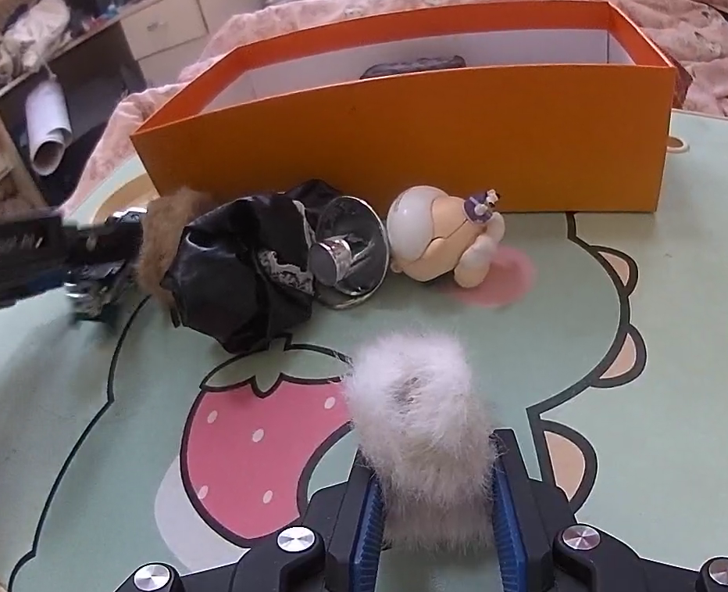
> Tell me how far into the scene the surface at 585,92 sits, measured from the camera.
14.7 cm.
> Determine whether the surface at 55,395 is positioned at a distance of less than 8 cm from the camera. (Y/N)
N.
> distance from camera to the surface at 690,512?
9.5 cm.
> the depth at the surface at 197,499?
13.8 cm.
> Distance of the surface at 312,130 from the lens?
18.6 cm.
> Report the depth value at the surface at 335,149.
19.1 cm.
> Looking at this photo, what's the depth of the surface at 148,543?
13.0 cm.
